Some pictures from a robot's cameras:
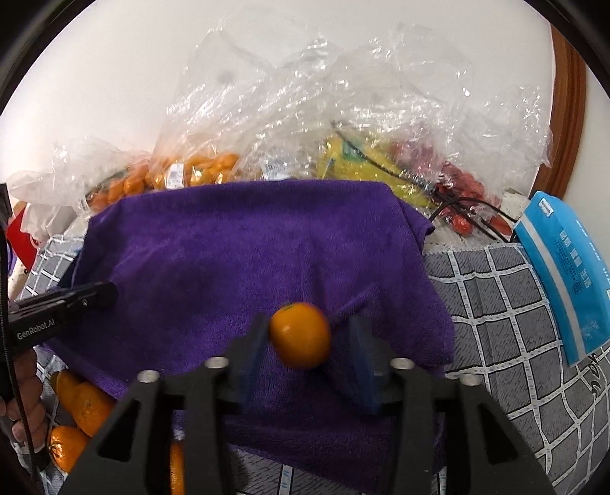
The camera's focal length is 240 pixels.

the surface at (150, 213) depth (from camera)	9.0 inches
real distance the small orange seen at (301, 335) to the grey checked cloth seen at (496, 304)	6.1 inches
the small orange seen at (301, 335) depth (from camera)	4.1 inches
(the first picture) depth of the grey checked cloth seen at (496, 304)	5.5 inches
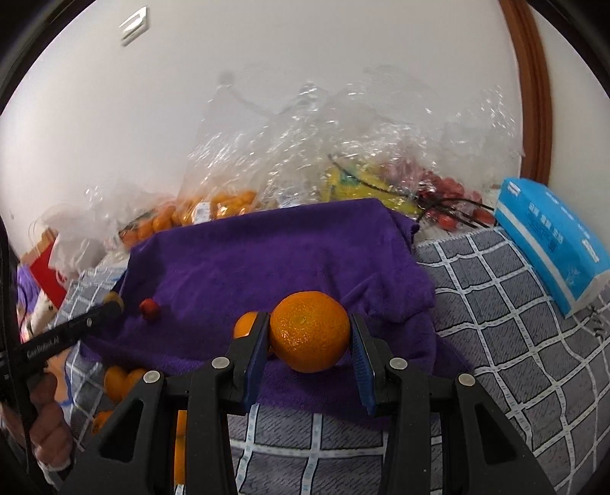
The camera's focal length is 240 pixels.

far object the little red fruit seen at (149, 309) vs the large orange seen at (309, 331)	the little red fruit
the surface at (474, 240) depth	8.1 inches
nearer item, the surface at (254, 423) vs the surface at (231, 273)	the surface at (254, 423)
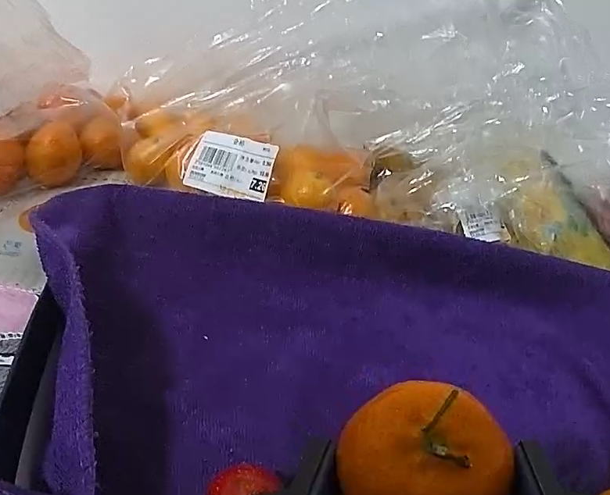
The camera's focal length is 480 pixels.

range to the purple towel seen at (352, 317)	8.8 inches
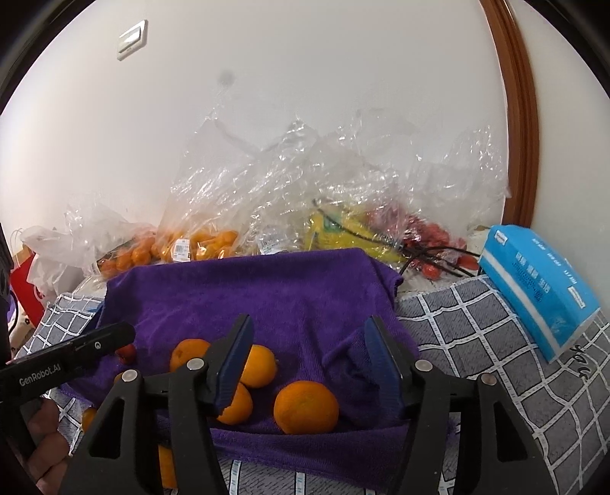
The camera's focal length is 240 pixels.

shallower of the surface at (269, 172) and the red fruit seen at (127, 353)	the red fruit seen at (127, 353)
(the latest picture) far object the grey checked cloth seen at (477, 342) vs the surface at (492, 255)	the surface at (492, 255)
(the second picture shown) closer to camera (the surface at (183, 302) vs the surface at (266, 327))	the surface at (266, 327)
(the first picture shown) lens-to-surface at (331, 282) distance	6.6 inches
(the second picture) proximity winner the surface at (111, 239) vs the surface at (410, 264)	the surface at (410, 264)
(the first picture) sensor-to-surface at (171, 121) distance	10.0 inches
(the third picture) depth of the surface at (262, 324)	8.2 inches
